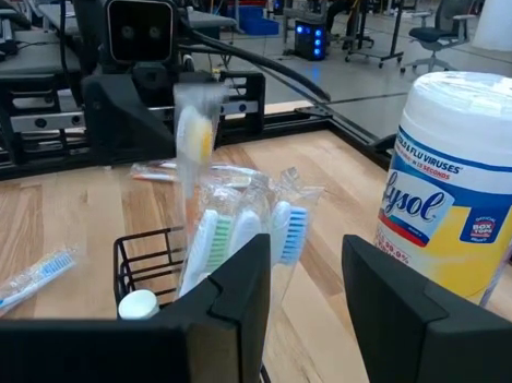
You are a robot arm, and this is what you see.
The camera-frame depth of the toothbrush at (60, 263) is 35.2 cm.
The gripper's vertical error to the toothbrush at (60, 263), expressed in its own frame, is 13.9 cm down.
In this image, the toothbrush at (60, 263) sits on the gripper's left.
